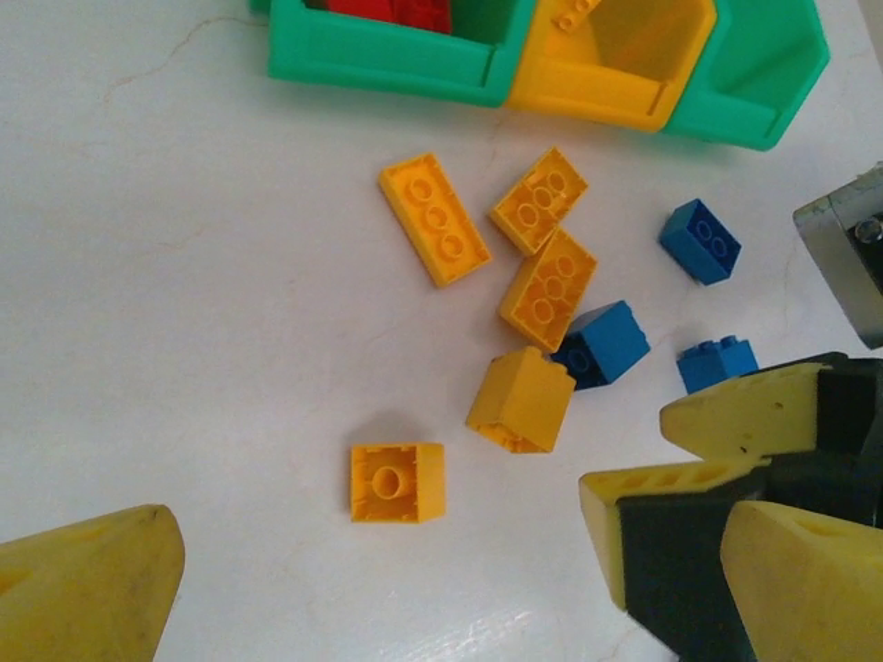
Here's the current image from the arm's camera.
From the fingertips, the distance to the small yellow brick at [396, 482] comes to 0.136 metres.
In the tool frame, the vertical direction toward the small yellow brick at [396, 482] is down.
